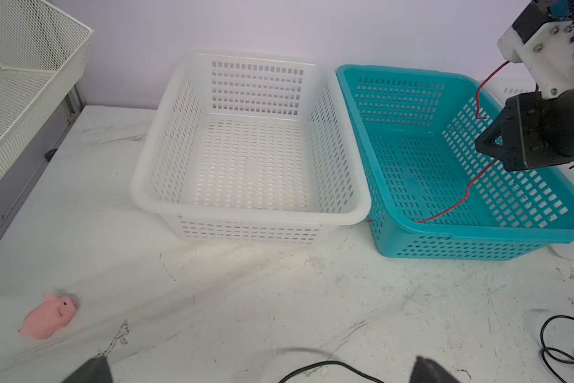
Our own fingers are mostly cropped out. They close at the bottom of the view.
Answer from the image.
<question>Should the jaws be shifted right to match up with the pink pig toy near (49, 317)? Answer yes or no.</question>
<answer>no</answer>
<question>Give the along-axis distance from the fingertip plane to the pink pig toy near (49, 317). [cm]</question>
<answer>17.1</answer>
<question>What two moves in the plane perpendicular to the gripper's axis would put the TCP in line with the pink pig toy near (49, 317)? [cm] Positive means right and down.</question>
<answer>-21.5, 14.8</answer>
